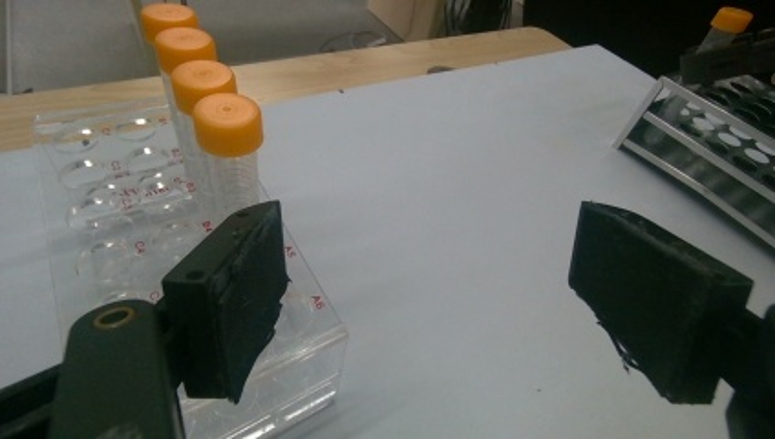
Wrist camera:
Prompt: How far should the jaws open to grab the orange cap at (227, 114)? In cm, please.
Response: roughly 2.0 cm

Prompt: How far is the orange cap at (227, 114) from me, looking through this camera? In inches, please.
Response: Roughly 4.8 in from the viewpoint.

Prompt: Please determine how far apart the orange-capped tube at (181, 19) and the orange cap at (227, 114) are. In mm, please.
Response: About 68 mm, straight-line.

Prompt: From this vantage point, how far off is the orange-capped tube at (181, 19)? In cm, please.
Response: Roughly 15.8 cm from the viewpoint.

